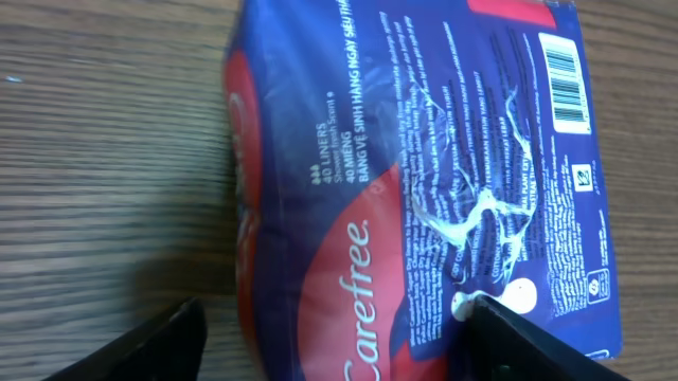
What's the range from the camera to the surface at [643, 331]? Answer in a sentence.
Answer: Looking through the camera, the surface at [643, 331] is about 17.8 cm away.
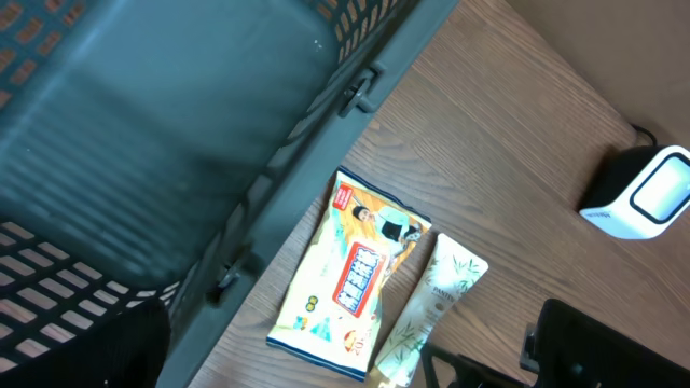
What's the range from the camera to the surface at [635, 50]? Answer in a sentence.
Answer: Looking through the camera, the surface at [635, 50] is about 43.5 cm away.
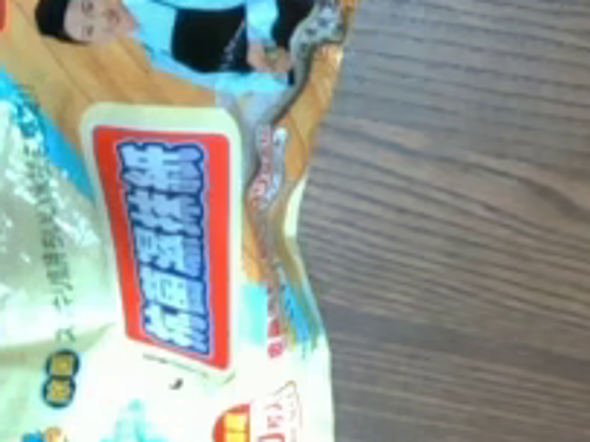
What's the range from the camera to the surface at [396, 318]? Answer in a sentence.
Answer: Looking through the camera, the surface at [396, 318] is about 37.3 cm away.
